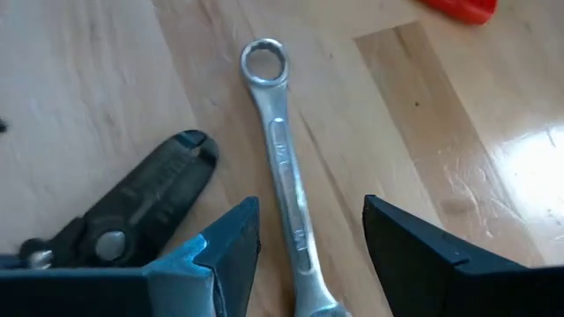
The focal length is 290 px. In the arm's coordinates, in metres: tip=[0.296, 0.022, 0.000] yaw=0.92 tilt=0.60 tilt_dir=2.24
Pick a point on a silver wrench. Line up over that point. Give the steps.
Silver wrench: pixel (281, 151)
Going straight down, the gripper lands at: (309, 209)
Error right in the image ~ -0.011 m
Error up in the image ~ 0.024 m
Image right, in the arm's axes = (cos(yaw), sin(yaw)) = (cos(0.92), sin(0.92)) = (0.606, 0.796)
Image up, in the arm's axes = (-sin(yaw), cos(yaw)) = (-0.796, 0.606)
Move = error right * image right + error up * image up = -0.011 * (0.606, 0.796) + 0.024 * (-0.796, 0.606) = (-0.026, 0.006) m
Goal = tip + move = (0.296, 0.022) + (-0.026, 0.006) = (0.270, 0.028) m
Length of the move = sqrt((-0.026)**2 + 0.006**2) = 0.027 m
Lined up before moving (within 0.02 m)? 0.027 >= 0.02, so no
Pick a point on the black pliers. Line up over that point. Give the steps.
Black pliers: pixel (132, 216)
Going straight down, the gripper lands at: (309, 209)
Error right in the image ~ -0.065 m
Error up in the image ~ -0.003 m
Image right, in the arm's axes = (cos(yaw), sin(yaw)) = (cos(0.92), sin(0.92)) = (0.606, 0.796)
Image up, in the arm's axes = (-sin(yaw), cos(yaw)) = (-0.796, 0.606)
Move = error right * image right + error up * image up = -0.065 * (0.606, 0.796) + (-0.003) * (-0.796, 0.606) = (-0.037, -0.054) m
Goal = tip + move = (0.296, 0.022) + (-0.037, -0.054) = (0.259, -0.032) m
Length of the move = sqrt((-0.037)**2 + (-0.054)**2) = 0.065 m
Lined up before moving (within 0.02 m)? 0.065 >= 0.02, so no
